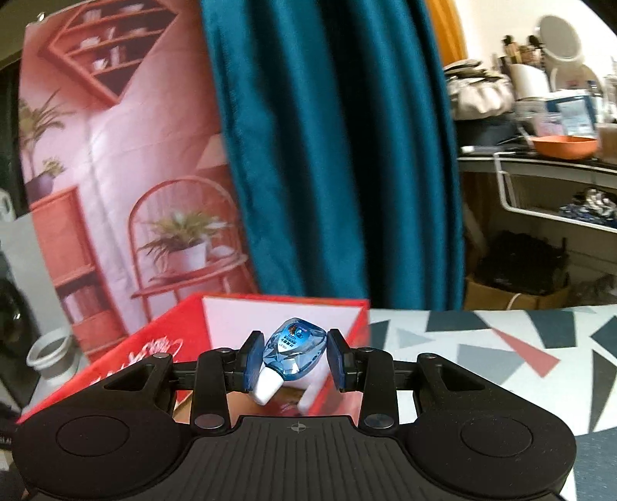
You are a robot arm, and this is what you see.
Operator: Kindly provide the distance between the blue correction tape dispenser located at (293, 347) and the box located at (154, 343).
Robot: 25.3 centimeters
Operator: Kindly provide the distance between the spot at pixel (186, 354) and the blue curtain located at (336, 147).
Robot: 38.6 centimeters
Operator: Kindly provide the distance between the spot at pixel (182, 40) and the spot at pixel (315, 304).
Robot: 114.5 centimeters
